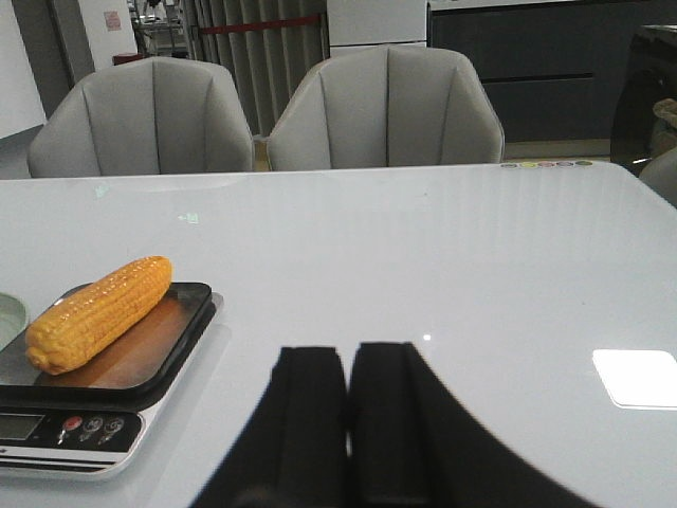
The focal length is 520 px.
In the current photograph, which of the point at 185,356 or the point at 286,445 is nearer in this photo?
the point at 286,445

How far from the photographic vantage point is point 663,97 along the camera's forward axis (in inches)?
65.62

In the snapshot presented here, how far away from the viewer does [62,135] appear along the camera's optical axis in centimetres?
114.2

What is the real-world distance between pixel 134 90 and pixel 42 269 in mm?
698

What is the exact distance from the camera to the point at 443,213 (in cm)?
69.1

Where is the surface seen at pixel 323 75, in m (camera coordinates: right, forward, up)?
(-0.026, 1.138, 0.361)

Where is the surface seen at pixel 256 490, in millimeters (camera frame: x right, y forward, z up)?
(-11, 72, -34)

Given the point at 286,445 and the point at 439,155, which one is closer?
the point at 286,445

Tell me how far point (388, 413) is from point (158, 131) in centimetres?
123.4

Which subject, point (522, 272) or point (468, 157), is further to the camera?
point (468, 157)

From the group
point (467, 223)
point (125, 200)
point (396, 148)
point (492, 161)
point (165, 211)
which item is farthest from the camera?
point (396, 148)

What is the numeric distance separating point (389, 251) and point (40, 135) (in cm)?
90.3

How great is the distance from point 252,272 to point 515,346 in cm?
28.5

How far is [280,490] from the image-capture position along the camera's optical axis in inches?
2.82

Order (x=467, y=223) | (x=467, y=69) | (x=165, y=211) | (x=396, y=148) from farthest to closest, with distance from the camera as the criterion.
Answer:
1. (x=396, y=148)
2. (x=467, y=69)
3. (x=165, y=211)
4. (x=467, y=223)

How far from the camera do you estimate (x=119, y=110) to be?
119.2 cm

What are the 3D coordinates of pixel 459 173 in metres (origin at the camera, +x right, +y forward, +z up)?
(0.198, 0.831, 0.109)

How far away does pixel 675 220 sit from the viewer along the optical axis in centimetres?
62.5

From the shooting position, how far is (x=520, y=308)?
477mm

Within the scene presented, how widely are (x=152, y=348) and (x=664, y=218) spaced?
1.944ft

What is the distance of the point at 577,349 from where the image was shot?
421 millimetres

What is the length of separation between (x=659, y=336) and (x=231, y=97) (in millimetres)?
949

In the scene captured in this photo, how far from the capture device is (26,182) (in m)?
0.946
